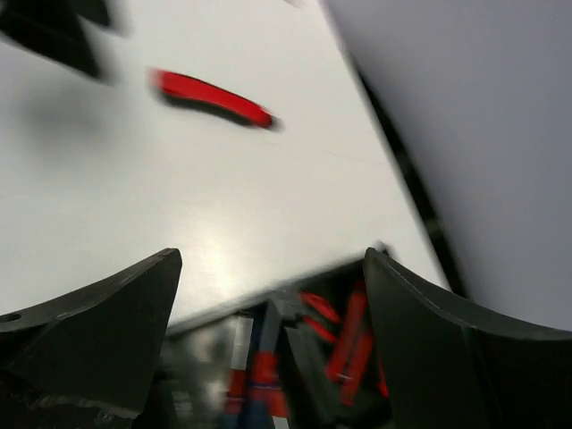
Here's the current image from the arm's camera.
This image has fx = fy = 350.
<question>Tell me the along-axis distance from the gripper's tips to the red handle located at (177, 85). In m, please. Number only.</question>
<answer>0.307</answer>
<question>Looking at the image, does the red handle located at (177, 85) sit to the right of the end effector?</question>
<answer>No.</answer>
